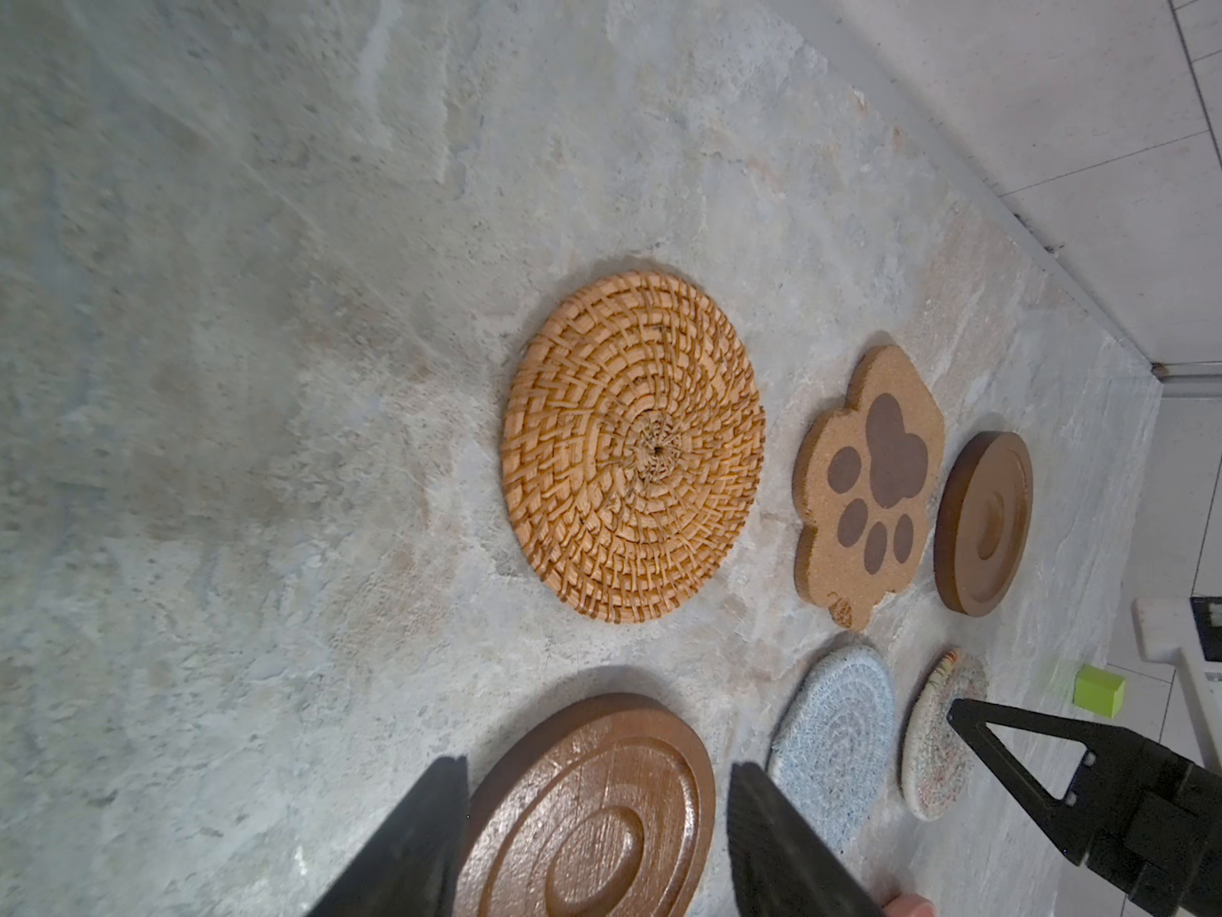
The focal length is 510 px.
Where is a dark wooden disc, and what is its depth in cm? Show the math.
Location: (984, 520)
Endpoints: (970, 614), (996, 432)
Span in the image = √((996 − 970)² + (614 − 432)²) = 184 px
Actual span ≈ 10.7 cm
Depth = focal length × actual span ÷ span in the image = 510 × 10.7 ÷ 184 = 29.7 cm
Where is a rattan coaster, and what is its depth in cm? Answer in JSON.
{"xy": [632, 428], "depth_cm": 16.6}
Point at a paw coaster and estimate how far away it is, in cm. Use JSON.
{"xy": [866, 472], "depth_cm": 24.1}
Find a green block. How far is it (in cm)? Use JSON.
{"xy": [1100, 685], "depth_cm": 50.6}
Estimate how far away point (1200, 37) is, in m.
0.216
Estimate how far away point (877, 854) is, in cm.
32.2
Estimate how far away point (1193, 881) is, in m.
0.240
